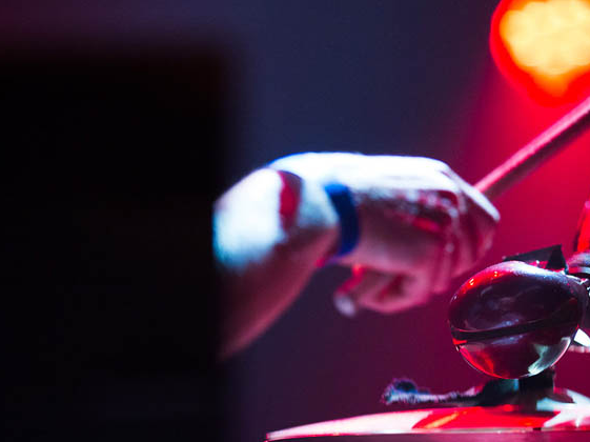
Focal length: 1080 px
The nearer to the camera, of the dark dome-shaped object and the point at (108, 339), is the point at (108, 339).
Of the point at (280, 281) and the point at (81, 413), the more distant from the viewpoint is the point at (280, 281).
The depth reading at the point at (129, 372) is 596 mm.
